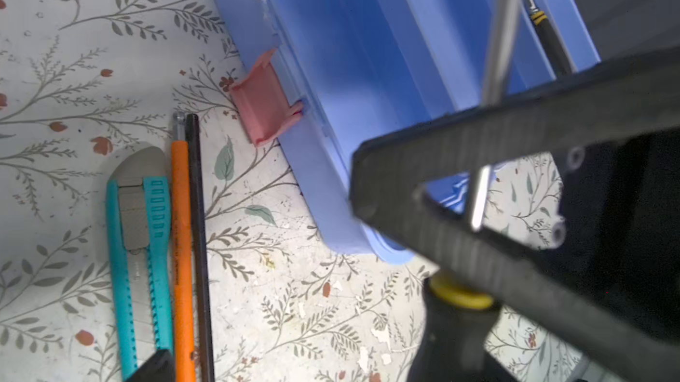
With col = 1 - int(2 * x / width), which index would the darker screwdriver seen at column 543, row 26 get, column 0 or column 1?
column 0
Which direction, right or left, do you sweep the darker screwdriver seen at column 543, row 26 to get it farther from the gripper, as the camera sees it?
right
If a vertical line through the gripper splits the frame and I delete the piece holding the teal utility knife seen at column 138, row 205, is it the left or right piece that gets deleted?
left
Which border of the frame, left or right, lies nearest the teal utility knife seen at column 138, row 205?
left
